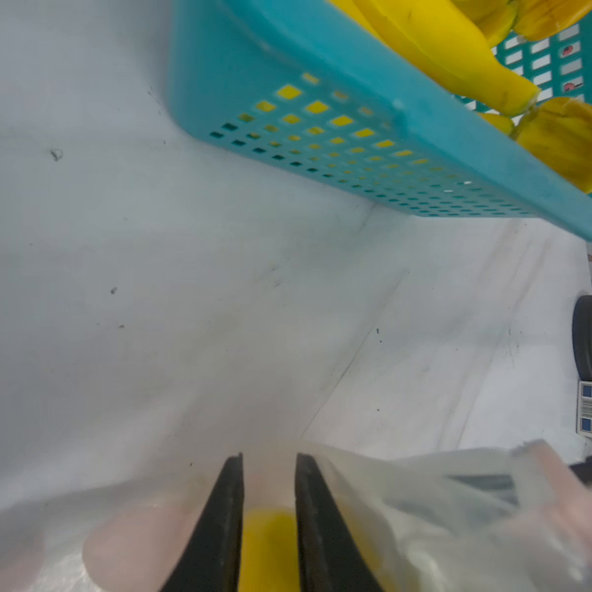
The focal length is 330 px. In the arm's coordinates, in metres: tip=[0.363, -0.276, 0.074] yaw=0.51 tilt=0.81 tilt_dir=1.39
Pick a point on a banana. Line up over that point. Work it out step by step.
Banana: at (570, 134)
Where the gripper would land: (195, 427)
Error right in the image ≈ 0.129 m
Error up in the image ≈ 0.117 m
Image right, in the arm's axes = (cos(yaw), sin(yaw)) = (cos(0.51), sin(0.51)) = (0.873, 0.488)
Image up, in the arm's axes = (-sin(yaw), cos(yaw)) = (-0.488, 0.873)
Move = error right × image right + error up × image up = 0.129 × (0.873, 0.488) + 0.117 × (-0.488, 0.873) = (0.056, 0.165) m
Target = tip + move = (0.363, -0.276) + (0.056, 0.165) = (0.419, -0.111) m
Distance to move = √(0.056² + 0.165²) = 0.174 m
Lined up before the move (within 0.02 m)? 0.174 ≥ 0.02, so no
